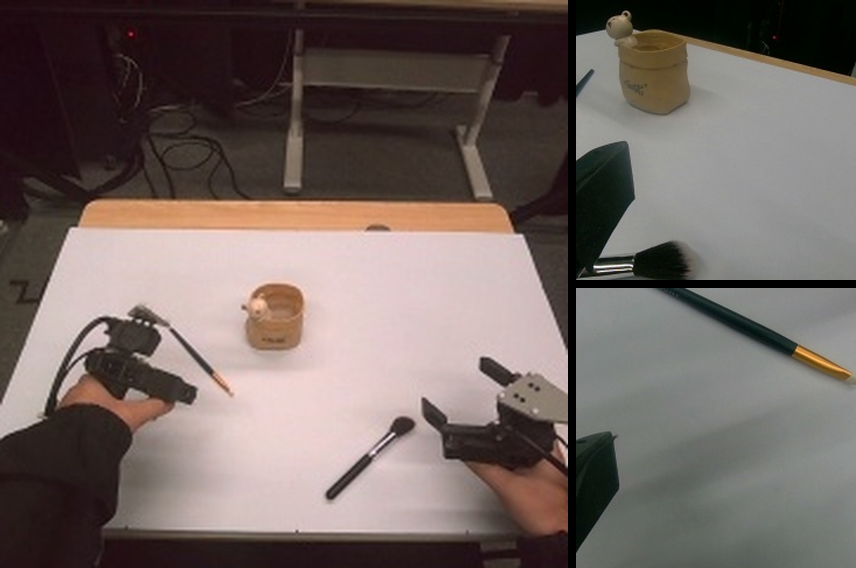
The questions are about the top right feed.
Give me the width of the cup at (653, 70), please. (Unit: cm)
7.7
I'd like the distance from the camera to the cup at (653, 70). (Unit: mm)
269
